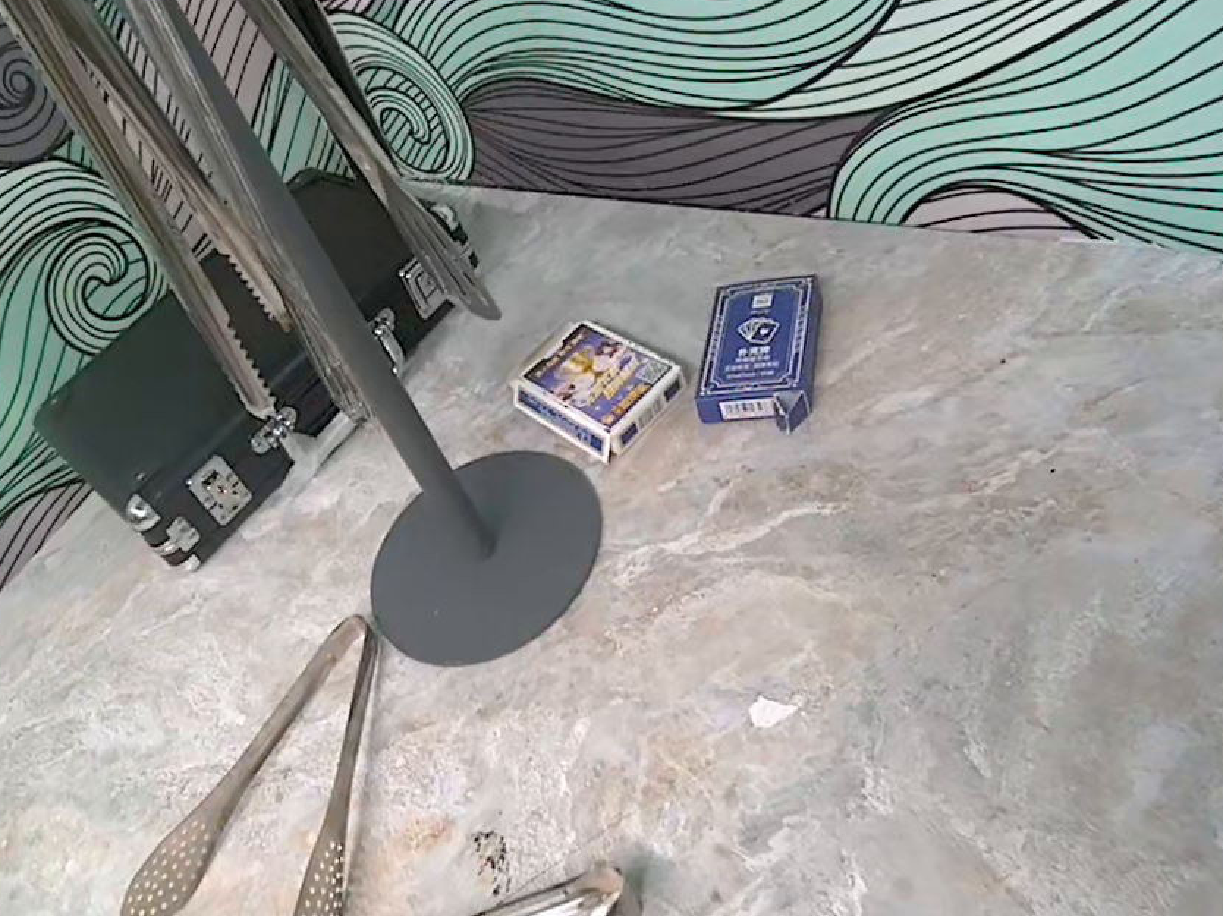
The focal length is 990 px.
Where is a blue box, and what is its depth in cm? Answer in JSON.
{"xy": [769, 312], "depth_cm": 59.0}
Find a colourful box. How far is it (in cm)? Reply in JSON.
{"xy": [593, 386], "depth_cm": 60.6}
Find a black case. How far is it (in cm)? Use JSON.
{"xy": [142, 422], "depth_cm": 69.0}
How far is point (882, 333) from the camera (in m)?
0.57
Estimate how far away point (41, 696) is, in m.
0.66
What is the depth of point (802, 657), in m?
0.46
